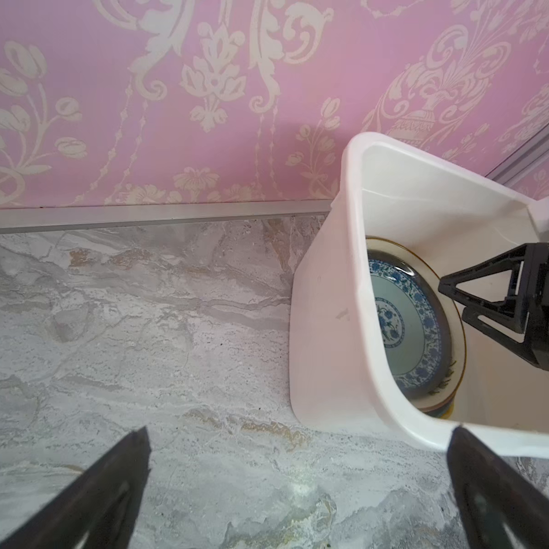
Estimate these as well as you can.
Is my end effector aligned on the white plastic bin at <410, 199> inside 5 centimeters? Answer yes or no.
no
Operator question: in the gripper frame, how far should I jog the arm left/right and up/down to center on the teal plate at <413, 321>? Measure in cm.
right by 13.1 centimeters / down by 12.0 centimeters
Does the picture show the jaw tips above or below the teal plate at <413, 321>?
below
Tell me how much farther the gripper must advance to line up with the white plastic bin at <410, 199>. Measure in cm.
approximately 25.4 centimeters
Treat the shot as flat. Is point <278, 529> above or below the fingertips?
below
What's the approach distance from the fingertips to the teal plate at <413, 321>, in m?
approximately 0.228 meters
